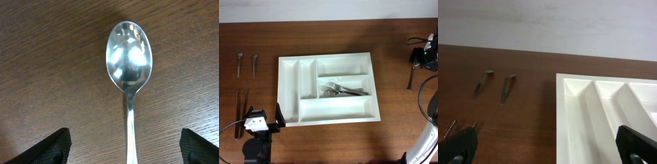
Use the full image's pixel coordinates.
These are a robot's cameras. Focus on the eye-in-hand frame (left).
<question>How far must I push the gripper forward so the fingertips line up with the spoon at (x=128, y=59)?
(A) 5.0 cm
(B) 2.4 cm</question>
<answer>(A) 5.0 cm</answer>
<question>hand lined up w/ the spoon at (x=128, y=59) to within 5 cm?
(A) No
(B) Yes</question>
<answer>(B) Yes</answer>
